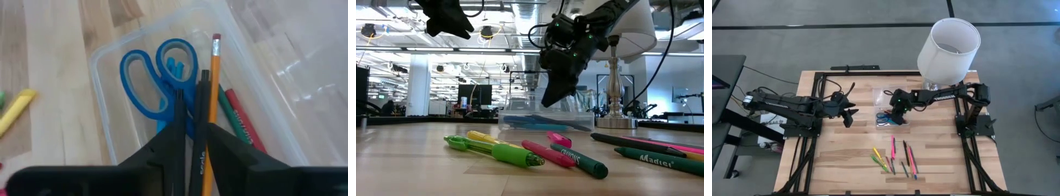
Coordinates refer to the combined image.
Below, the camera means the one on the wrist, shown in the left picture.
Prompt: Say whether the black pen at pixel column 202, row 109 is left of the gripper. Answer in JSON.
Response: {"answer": false}

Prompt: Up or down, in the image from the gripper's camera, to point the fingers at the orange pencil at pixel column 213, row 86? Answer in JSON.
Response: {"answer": "up"}

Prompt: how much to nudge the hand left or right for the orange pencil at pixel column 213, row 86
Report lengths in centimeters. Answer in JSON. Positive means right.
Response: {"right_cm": 2.2}

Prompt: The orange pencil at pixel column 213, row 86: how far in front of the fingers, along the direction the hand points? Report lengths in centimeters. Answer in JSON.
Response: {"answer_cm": 4.8}

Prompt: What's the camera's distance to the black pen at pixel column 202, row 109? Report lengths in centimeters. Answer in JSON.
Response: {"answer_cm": 14.5}

